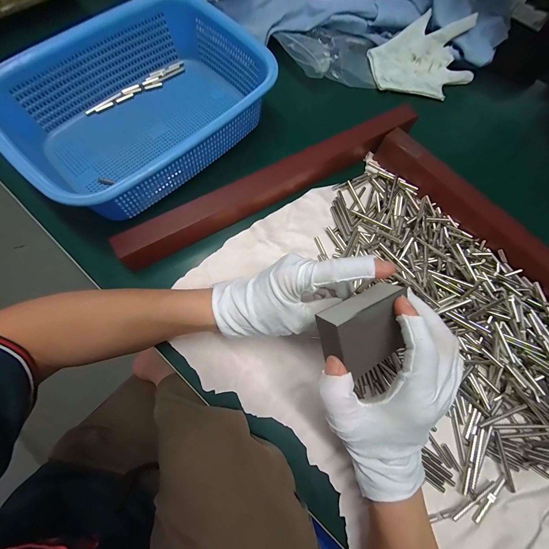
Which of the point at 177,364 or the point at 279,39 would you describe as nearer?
the point at 177,364

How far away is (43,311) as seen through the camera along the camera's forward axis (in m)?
0.220

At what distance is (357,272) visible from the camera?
0.580 ft

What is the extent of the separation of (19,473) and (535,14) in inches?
42.10

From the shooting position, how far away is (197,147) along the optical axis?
0.285m

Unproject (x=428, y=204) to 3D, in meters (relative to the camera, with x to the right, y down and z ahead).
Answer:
(0.193, -0.087, 0.321)

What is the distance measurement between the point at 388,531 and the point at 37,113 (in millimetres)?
541

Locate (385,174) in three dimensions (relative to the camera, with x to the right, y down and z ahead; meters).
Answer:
(0.146, -0.132, 0.337)

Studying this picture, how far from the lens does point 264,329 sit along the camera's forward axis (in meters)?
0.216

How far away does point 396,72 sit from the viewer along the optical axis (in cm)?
39.8

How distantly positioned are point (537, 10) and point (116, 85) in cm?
69.3

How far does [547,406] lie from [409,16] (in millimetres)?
558

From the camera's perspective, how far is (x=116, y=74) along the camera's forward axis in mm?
344

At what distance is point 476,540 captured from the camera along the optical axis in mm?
226

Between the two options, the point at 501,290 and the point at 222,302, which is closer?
the point at 222,302

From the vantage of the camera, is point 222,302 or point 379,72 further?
point 379,72

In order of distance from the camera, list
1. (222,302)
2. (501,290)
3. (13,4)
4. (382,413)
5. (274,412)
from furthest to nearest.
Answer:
(13,4) → (501,290) → (274,412) → (222,302) → (382,413)

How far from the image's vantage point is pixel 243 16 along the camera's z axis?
15.95 inches

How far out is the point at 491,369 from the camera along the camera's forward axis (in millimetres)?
268

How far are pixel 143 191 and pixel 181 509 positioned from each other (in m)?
0.291

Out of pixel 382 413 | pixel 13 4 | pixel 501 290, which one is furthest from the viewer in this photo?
pixel 13 4

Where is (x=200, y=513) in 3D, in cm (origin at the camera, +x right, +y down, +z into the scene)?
(-5.7, 18.3, 19.6)

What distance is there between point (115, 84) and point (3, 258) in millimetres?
1423
